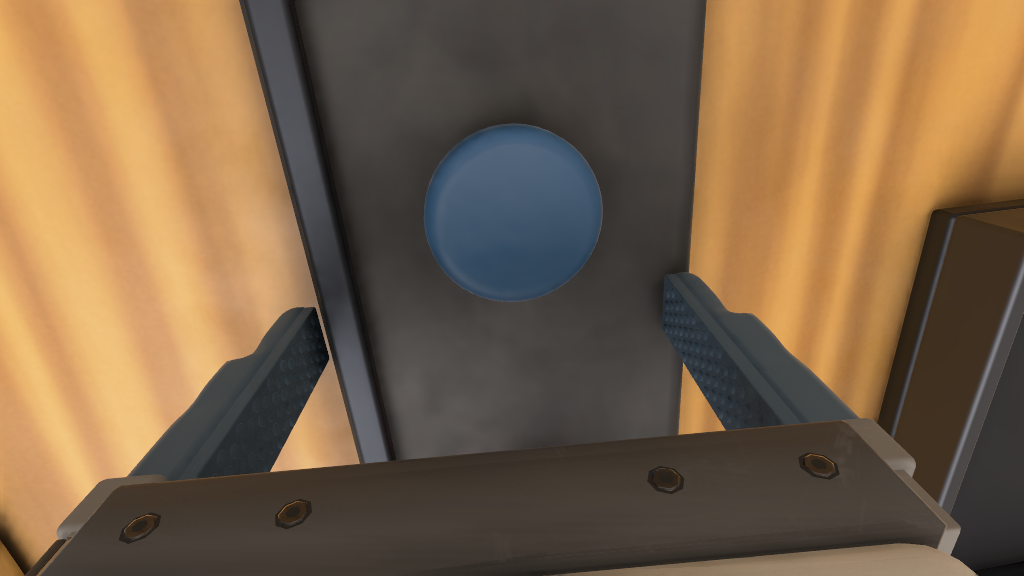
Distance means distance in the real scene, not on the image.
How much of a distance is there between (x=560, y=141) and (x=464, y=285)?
4.1 cm

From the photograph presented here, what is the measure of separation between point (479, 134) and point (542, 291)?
4.1 cm

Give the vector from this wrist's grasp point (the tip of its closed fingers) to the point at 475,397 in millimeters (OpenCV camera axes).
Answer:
(-6, 27, 5)

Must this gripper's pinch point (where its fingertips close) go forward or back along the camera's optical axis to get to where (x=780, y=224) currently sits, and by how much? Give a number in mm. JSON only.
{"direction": "forward", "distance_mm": 29}

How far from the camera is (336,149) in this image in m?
0.133

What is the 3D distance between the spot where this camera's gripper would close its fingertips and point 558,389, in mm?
34

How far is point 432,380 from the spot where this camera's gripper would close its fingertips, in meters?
0.029

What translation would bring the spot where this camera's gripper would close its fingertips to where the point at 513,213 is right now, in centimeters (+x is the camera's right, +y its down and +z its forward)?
(0.7, -2.7, -4.5)

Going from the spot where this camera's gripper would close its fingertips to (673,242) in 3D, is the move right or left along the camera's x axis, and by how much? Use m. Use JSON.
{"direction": "right", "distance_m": 0.056}

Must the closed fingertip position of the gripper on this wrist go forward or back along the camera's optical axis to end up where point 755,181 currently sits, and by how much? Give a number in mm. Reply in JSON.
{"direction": "forward", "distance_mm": 21}

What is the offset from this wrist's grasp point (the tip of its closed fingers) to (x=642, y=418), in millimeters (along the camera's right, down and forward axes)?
(53, 38, 18)

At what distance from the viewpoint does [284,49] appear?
11.5cm

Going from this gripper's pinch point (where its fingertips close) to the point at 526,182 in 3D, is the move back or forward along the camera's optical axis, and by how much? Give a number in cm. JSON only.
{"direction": "back", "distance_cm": 4.7}

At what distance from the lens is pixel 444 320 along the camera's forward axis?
0.156m

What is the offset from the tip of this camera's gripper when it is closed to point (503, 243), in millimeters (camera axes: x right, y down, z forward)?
(4, -20, -42)

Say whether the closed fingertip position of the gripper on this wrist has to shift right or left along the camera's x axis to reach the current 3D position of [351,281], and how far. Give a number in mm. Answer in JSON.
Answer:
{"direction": "left", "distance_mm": 38}

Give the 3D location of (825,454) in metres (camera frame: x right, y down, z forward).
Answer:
(0.043, 0.023, 0.070)

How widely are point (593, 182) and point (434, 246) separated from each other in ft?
0.134

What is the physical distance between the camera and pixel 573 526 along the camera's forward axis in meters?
0.063

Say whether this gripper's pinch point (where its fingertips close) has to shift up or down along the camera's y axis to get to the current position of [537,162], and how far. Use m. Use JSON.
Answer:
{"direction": "up", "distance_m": 0.038}
